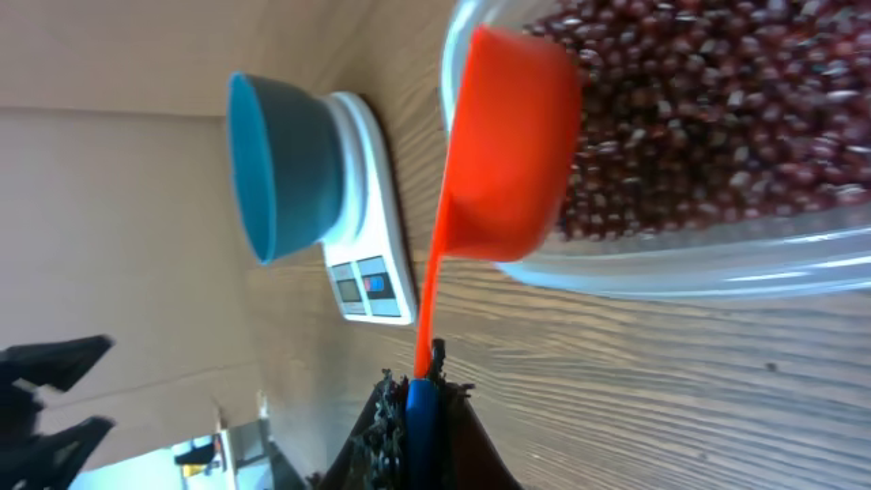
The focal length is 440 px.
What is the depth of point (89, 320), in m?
0.957
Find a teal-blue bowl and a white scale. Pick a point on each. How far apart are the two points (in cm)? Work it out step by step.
Teal-blue bowl: at (286, 155), depth: about 32.5 cm
White scale: at (364, 247), depth: about 39.8 cm
Offset in the image plane: about 8.2 cm
Depth offset = 39.8 - 32.5 = 7.3 cm
Distance = sqrt(offset in the image plane^2 + depth offset^2) = sqrt(8.2^2 + 7.3^2) = 11.0 cm
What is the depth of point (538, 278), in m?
0.151
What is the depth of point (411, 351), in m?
0.398
